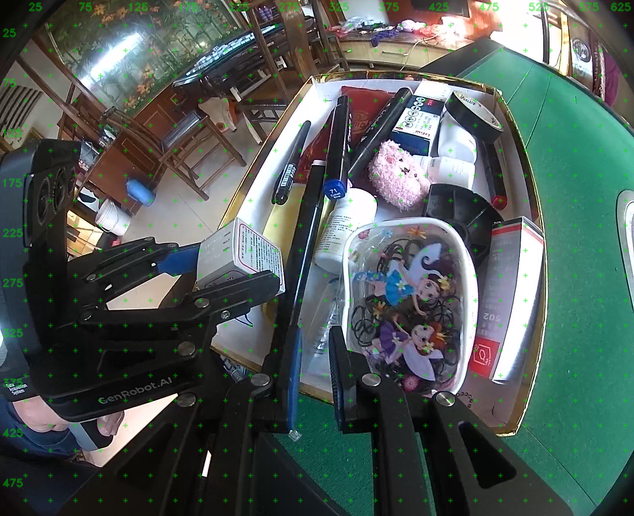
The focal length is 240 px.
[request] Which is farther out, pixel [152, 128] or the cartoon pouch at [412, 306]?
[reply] Pixel [152, 128]
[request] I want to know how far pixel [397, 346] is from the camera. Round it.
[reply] 4 in
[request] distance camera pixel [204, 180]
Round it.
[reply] 66 in
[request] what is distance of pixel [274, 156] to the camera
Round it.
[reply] 8 in
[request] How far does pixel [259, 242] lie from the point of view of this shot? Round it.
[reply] 6 in
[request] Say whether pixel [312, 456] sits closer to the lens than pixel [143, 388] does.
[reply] No
